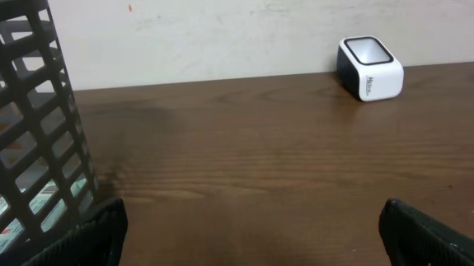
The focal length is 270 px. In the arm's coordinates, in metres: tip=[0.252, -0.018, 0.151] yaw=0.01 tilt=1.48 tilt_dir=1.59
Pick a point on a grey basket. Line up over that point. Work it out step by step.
Grey basket: pixel (40, 180)
Where the gripper would land: below the picture
Offset right in the picture ~ -0.156 m
Offset up in the picture ~ 0.079 m
Picture right, in the arm's axes = (cos(yaw), sin(yaw)) = (cos(0.01), sin(0.01)) = (1.000, 0.010)
Picture up, in the arm's axes = (-sin(yaw), cos(yaw)) = (-0.010, 1.000)
Move = offset right * picture right + offset up * picture up = -0.156 * (1.000, 0.010) + 0.079 * (-0.010, 1.000) = (-0.157, 0.077) m
Target = tip + move = (0.252, -0.018) + (-0.157, 0.077) = (0.095, 0.059) m
Distance to move = sqrt((-0.157)**2 + 0.077**2) = 0.175 m
Lined up before moving (within 0.02 m)? 0.175 >= 0.02, so no
